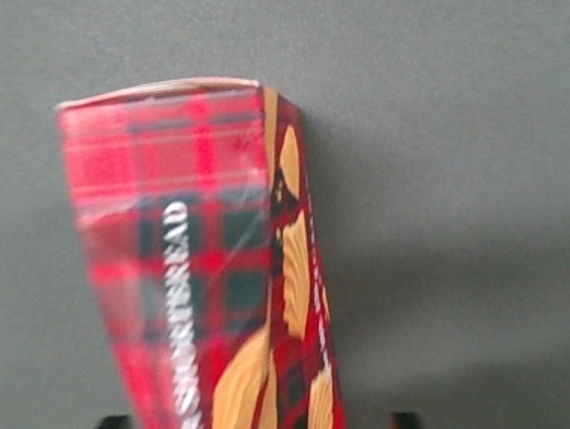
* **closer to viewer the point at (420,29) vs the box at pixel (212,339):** The box at pixel (212,339)
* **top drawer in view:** No
